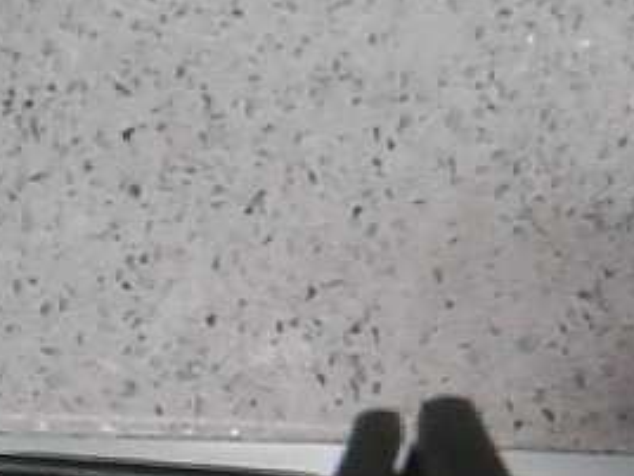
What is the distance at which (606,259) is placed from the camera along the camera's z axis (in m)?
0.209

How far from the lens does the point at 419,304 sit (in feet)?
0.694

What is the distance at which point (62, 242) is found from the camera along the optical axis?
221 millimetres

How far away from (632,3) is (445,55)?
1.46 inches

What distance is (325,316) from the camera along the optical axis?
0.700 ft

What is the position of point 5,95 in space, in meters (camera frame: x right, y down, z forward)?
(-0.059, -0.027, 0.228)

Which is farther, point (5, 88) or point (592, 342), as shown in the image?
point (5, 88)

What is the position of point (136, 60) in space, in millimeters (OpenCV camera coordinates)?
(-35, -34, 226)

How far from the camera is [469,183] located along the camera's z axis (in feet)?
0.703

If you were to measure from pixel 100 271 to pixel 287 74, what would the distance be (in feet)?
0.165

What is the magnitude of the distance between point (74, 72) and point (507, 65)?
0.083 meters

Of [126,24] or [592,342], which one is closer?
[592,342]

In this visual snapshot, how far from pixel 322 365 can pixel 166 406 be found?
0.029 m

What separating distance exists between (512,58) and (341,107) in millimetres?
34

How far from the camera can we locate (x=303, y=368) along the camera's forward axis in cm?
21.2

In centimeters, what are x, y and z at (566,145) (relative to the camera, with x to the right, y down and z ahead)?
(4.6, -1.7, 21.3)

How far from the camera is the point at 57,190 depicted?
0.732 ft

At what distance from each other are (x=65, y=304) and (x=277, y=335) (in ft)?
0.130

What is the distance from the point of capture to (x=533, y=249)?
211mm

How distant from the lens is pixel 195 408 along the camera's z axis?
0.699ft
